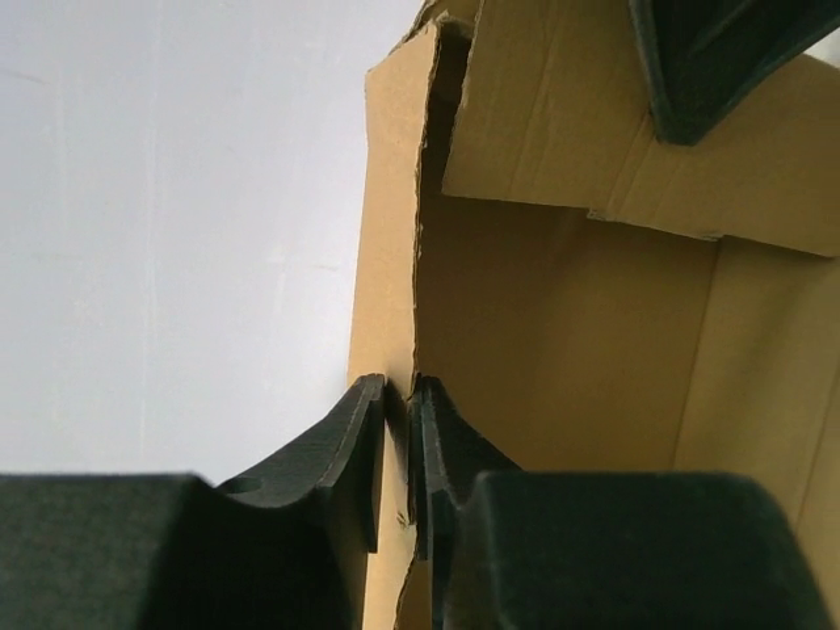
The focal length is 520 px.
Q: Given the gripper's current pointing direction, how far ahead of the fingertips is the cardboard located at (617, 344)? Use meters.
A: 0.065m
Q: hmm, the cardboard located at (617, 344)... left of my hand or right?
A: right
